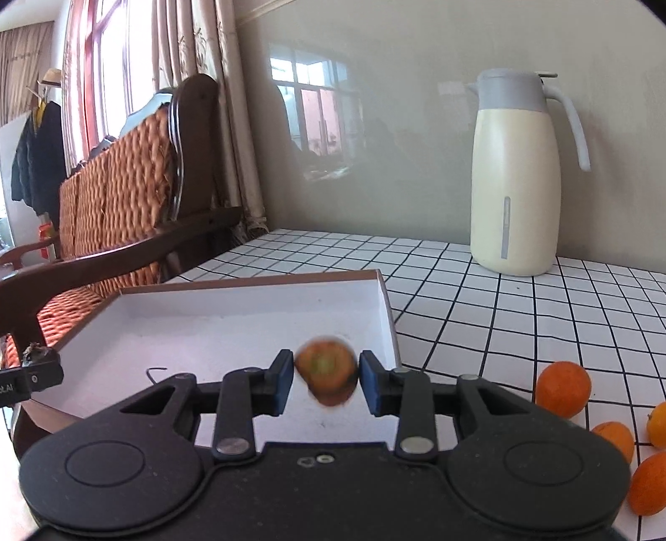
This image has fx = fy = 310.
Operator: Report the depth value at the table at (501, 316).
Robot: about 28.6 cm
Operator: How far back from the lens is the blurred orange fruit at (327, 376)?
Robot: about 12.5 cm
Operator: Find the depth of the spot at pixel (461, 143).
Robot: about 45.9 cm
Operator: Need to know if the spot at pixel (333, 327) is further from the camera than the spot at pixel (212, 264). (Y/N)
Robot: N
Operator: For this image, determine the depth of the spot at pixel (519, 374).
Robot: about 20.7 cm
